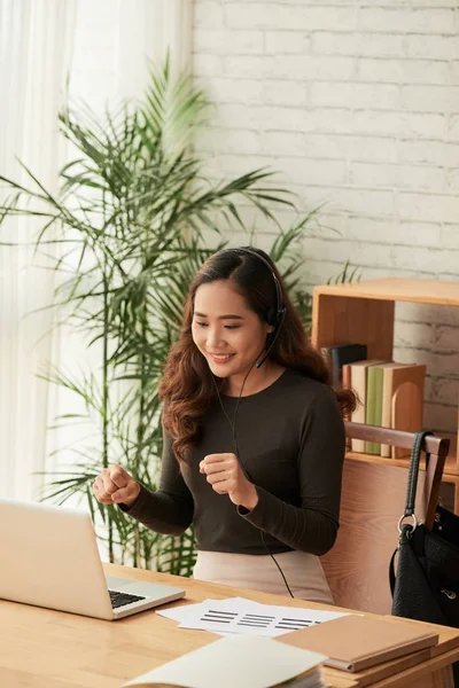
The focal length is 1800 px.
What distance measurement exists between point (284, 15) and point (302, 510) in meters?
2.77

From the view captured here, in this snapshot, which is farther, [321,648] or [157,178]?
[157,178]

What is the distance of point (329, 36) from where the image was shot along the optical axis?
588 centimetres

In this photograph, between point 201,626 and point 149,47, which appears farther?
point 149,47

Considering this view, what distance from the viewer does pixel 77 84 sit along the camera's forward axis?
20.0ft

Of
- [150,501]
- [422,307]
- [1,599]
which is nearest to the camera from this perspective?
[1,599]

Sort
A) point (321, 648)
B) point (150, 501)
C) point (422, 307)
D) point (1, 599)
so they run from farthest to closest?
point (422, 307)
point (150, 501)
point (1, 599)
point (321, 648)

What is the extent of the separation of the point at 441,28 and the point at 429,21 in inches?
2.1

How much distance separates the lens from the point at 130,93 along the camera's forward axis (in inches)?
240

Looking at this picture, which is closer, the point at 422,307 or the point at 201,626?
the point at 201,626

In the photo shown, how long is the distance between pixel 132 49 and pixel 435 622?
296cm

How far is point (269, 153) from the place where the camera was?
20.0ft

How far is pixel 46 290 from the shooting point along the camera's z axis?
18.7 feet

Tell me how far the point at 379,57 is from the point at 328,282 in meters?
0.75

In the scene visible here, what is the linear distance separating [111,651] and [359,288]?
7.80ft

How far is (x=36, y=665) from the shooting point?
8.75 feet

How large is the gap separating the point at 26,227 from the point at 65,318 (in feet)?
1.51

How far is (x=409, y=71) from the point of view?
223 inches

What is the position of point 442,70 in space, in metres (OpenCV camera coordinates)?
(0.66, -0.85, 5.57)

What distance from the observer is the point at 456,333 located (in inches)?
221

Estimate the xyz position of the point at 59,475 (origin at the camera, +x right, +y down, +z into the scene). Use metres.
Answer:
(-0.57, 0.44, 6.01)

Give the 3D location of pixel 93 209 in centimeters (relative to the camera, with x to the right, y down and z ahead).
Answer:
(-46, -46, 609)

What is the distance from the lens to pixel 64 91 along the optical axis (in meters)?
5.71
